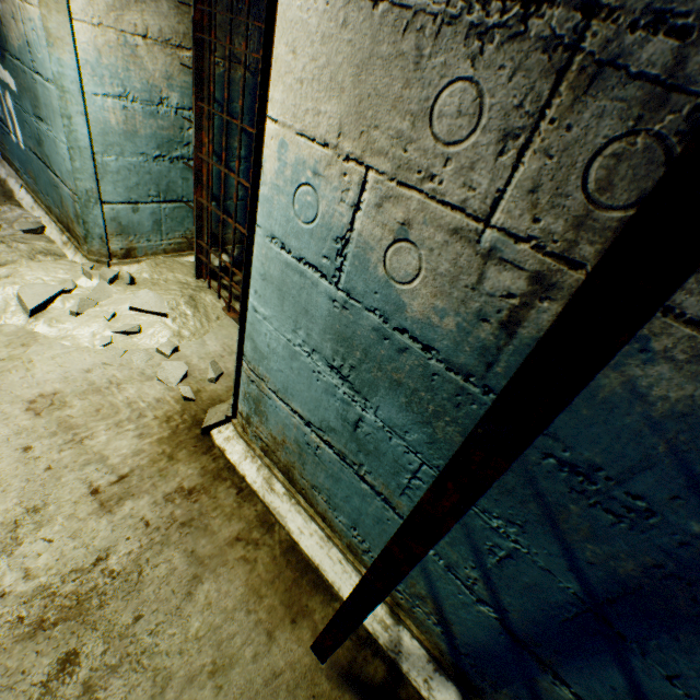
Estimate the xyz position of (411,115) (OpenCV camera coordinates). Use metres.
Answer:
(0.13, -0.51, 0.76)

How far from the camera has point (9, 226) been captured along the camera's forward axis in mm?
2977

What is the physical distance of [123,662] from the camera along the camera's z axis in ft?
4.01

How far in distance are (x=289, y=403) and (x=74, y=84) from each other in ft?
7.51

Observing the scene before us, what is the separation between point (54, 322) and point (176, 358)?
2.63ft

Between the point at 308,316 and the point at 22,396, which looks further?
the point at 22,396

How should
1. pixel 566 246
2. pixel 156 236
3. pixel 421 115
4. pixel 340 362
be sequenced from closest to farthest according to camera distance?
1. pixel 566 246
2. pixel 421 115
3. pixel 340 362
4. pixel 156 236

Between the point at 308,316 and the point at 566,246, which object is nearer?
the point at 566,246

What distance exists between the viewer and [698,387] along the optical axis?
591mm

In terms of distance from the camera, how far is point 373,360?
1069mm

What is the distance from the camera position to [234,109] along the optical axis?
273 centimetres

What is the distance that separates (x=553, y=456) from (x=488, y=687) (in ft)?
3.33

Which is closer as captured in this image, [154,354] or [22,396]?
[22,396]

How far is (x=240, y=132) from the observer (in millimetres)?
2074

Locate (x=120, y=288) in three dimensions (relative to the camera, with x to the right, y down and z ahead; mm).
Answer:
(-1736, -468, 2652)

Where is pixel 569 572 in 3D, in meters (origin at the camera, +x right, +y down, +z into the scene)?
(0.54, 0.55, 0.86)

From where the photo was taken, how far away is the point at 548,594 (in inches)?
36.4

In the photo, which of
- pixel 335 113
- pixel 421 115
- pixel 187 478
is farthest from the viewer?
pixel 187 478

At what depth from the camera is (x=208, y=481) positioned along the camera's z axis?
70.1 inches

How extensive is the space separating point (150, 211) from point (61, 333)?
1.11m

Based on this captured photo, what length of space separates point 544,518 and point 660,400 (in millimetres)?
405

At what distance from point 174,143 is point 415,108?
8.25 ft

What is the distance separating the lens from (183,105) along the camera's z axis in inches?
97.1
